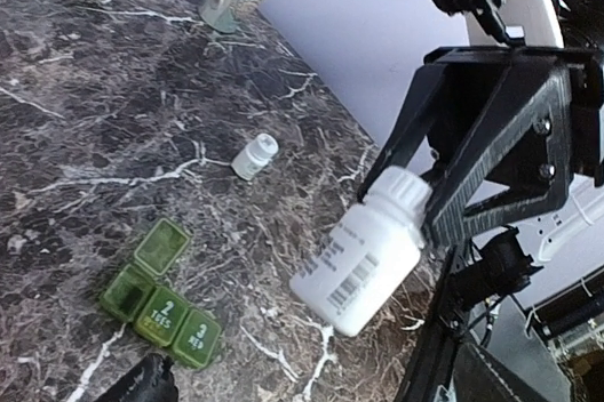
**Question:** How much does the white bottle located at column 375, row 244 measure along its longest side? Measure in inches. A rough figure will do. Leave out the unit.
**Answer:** 2

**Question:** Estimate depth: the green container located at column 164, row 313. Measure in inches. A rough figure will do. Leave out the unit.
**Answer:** 10

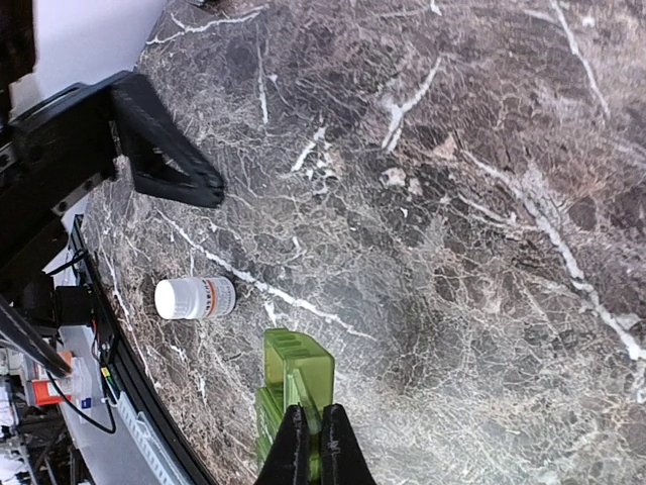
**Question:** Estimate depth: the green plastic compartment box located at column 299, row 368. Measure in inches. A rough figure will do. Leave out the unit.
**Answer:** 4

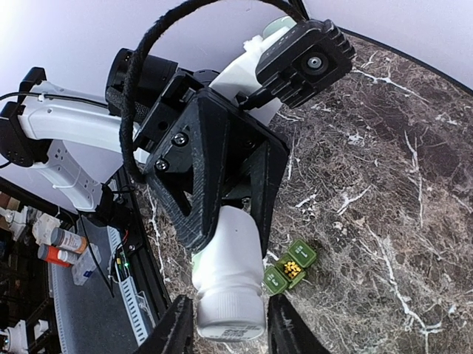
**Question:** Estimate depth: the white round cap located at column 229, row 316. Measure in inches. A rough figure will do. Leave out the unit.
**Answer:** 3

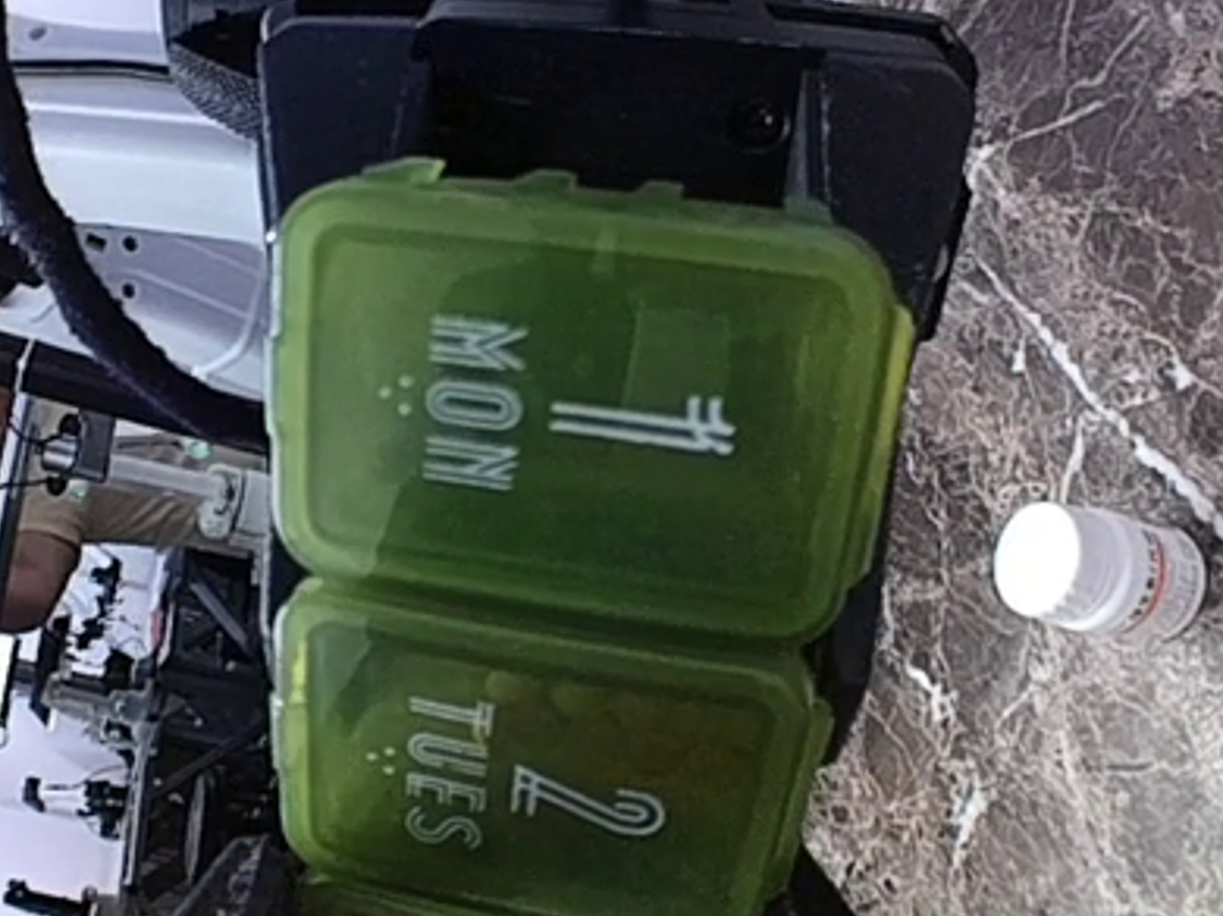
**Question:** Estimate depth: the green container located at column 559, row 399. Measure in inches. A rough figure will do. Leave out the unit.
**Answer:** 3

